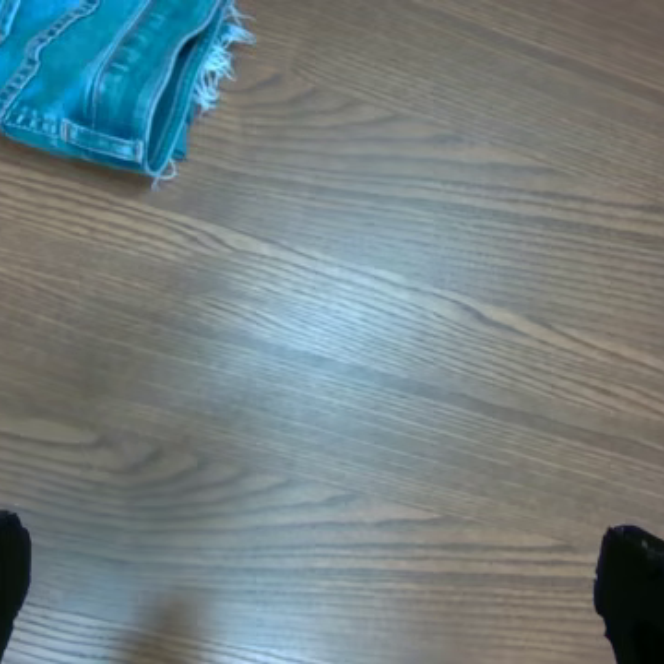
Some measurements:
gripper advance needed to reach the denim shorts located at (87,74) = 30 cm
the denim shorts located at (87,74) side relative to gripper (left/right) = left
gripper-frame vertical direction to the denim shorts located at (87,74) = up
